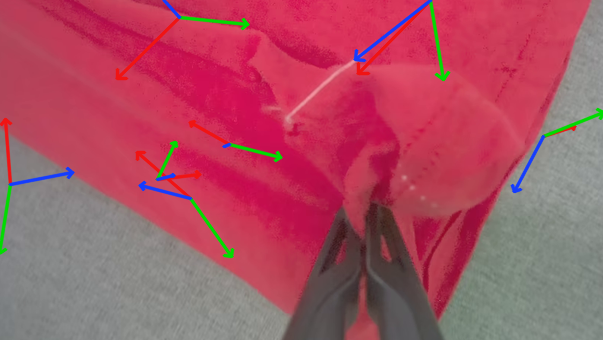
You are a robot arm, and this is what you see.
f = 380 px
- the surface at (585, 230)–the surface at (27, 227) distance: 25.9 centimetres
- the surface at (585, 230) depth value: 14.2 centimetres
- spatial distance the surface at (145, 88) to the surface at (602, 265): 21.1 centimetres
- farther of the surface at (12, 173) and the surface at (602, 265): the surface at (12, 173)
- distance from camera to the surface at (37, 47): 18.9 centimetres
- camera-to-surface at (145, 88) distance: 17.6 centimetres
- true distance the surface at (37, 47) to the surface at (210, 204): 11.5 centimetres
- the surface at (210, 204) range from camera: 16.8 centimetres
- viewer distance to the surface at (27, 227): 20.2 centimetres
